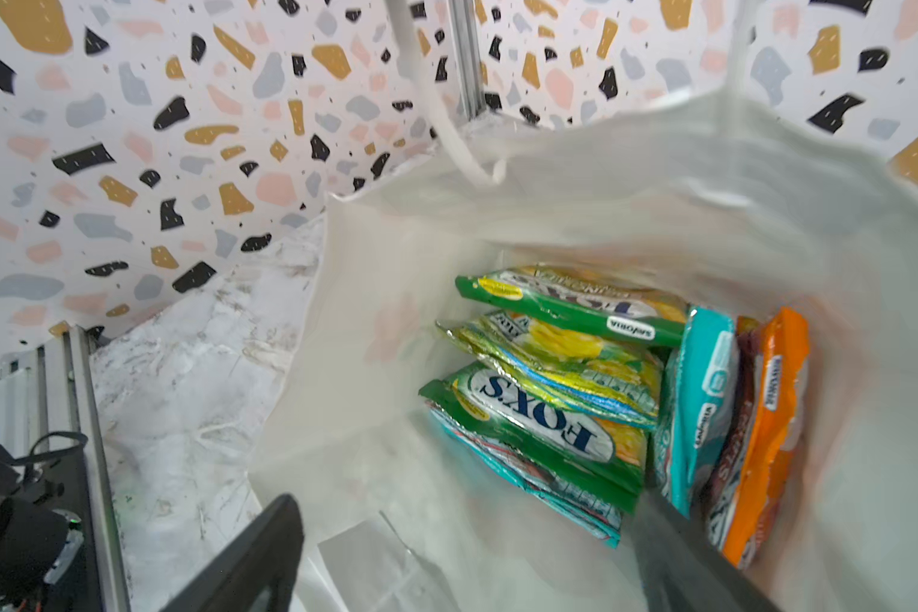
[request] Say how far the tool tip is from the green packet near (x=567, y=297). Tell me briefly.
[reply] Around 162 mm to the green packet near (x=567, y=297).
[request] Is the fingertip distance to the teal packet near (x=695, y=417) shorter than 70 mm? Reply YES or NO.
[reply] NO.
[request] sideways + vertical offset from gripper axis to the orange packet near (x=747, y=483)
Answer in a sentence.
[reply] Move 128 mm right and 69 mm down.
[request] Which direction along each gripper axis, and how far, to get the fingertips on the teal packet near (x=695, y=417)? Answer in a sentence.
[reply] The gripper should go 114 mm right, 57 mm down and 88 mm forward.
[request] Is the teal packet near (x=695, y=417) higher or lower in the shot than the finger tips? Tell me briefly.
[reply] The teal packet near (x=695, y=417) is higher in the shot.
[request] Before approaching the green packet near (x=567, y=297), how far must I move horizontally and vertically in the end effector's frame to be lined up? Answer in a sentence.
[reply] It's 61 mm right and 26 mm down.
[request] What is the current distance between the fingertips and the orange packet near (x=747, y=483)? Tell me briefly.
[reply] Roughly 158 mm.
